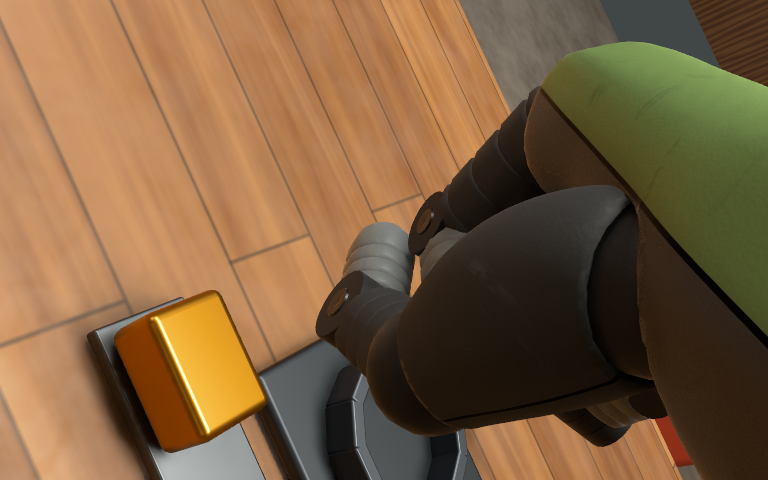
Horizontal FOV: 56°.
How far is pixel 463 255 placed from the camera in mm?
103

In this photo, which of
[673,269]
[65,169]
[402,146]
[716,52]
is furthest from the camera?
[716,52]

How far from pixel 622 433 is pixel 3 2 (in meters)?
0.412

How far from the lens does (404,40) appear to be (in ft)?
2.400

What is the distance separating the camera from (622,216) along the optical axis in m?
0.091

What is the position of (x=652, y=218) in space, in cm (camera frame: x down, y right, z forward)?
(-0.2, 3.0, 8.1)

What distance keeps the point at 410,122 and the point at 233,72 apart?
0.206 m

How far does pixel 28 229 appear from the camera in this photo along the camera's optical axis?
0.374 m

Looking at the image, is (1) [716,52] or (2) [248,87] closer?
(2) [248,87]

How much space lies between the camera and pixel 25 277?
1.194ft

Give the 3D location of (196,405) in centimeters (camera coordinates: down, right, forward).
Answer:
(8.1, -9.1, 35.2)

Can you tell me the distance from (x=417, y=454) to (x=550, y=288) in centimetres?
44.3

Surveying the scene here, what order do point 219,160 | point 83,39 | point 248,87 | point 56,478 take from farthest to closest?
point 248,87
point 219,160
point 83,39
point 56,478

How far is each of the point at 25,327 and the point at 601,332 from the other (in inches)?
13.25

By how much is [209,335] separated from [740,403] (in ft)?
1.092

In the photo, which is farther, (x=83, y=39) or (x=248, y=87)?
(x=248, y=87)

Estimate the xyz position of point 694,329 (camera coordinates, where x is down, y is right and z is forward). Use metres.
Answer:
(0.009, 0.030, 0.069)

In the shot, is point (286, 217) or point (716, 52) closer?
point (286, 217)

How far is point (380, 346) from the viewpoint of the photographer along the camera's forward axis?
124 millimetres

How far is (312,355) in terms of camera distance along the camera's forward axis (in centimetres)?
46.9

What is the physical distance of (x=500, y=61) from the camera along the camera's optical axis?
3.010 m

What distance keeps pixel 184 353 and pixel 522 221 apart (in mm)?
292

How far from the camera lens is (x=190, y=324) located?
36.6cm
